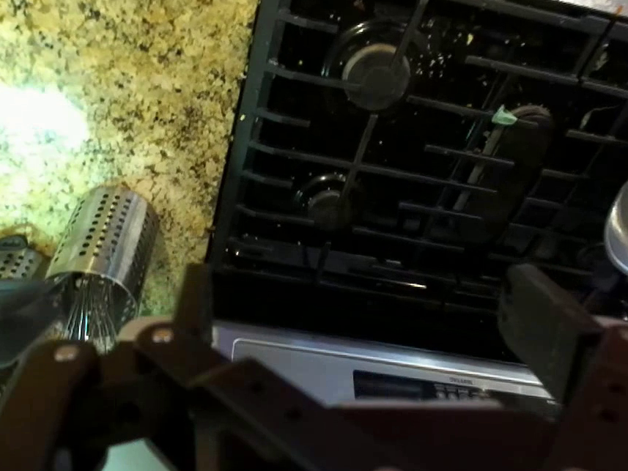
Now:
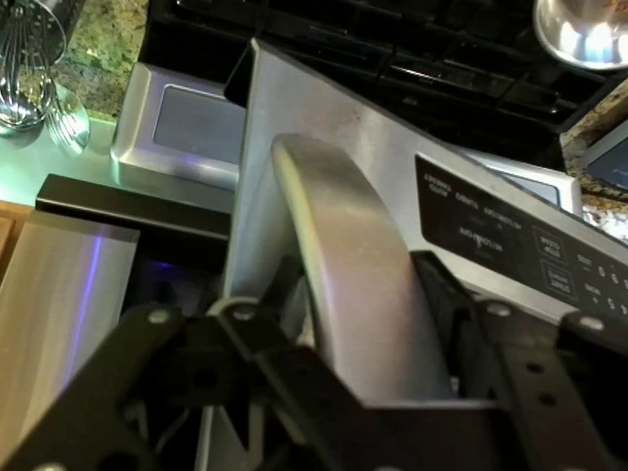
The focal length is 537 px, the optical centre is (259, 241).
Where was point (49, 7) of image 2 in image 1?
[119, 280]
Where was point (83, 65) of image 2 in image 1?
hidden
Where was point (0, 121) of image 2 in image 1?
hidden
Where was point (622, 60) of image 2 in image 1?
out of view
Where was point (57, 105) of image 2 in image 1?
hidden
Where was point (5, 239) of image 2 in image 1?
out of view
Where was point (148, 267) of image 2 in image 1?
out of view
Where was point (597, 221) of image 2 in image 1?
out of view
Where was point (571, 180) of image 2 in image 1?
out of view
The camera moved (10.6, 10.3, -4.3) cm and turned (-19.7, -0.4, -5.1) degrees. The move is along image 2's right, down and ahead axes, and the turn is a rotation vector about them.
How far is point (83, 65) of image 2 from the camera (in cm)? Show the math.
In image 1: hidden, so can't triangulate
Estimated depth ≈ 95.3 cm
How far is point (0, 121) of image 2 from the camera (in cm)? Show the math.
In image 1: hidden, so can't triangulate
Estimated depth ≈ 72.0 cm
